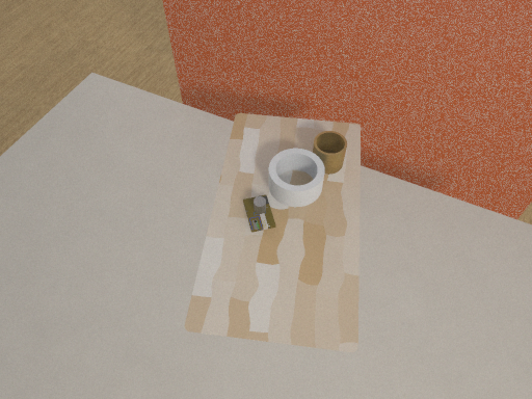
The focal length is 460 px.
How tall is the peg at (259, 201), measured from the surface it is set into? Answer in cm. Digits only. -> 2.3
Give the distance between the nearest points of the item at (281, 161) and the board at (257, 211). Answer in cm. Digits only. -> 1.1
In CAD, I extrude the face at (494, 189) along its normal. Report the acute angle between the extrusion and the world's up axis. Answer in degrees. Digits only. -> 90
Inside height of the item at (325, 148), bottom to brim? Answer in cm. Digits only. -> 4.8
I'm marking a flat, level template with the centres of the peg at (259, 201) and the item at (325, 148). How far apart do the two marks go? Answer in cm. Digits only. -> 17.8
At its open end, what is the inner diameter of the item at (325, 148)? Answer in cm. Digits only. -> 5.4
